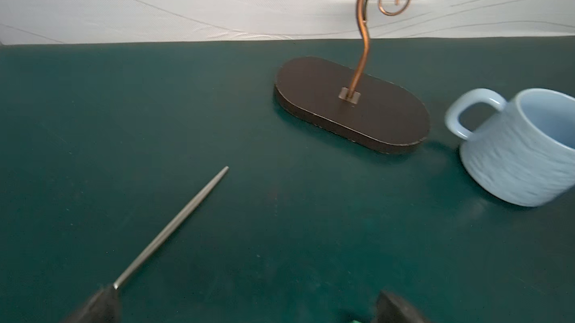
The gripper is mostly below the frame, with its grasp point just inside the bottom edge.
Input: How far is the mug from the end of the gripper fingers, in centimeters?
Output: 33.9cm
